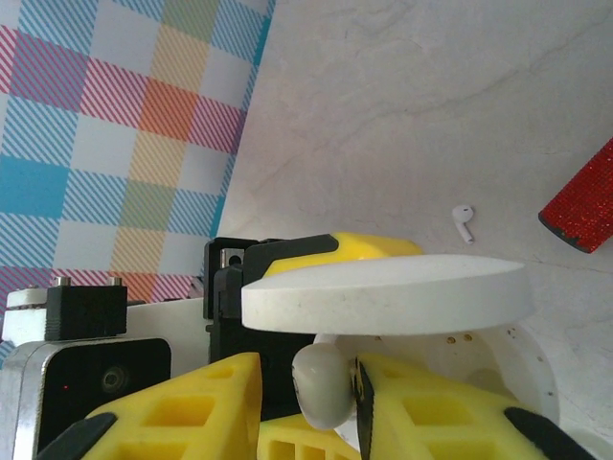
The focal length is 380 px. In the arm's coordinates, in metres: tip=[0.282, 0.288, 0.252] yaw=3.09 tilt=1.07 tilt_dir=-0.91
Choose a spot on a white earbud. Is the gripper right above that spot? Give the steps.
White earbud: pixel (322, 385)
Going straight down, the gripper lands at: (595, 344)
Gap right in the image ≈ 0.012 m (measured in the arm's xy plane; from this camera angle, the point appears left of the landing spot)
Gap up in the image ≈ -0.001 m
Image right, in the arm's axes = (cos(yaw), sin(yaw)) = (cos(3.09), sin(3.09)) = (-0.999, 0.052)
Image up, in the arm's axes = (-sin(yaw), cos(yaw)) = (-0.052, -0.999)
Move = gap right * image right + gap up * image up = 0.012 * (-0.999, 0.052) + (-0.001) * (-0.052, -0.999) = (-0.012, 0.002) m
New position = tip + move = (0.282, 0.288) + (-0.012, 0.002) = (0.270, 0.290) m
Distance to move = sqrt((-0.012)^2 + 0.002^2) = 0.012 m
Lined up (within 0.02 m)? 0.012 < 0.02, so yes
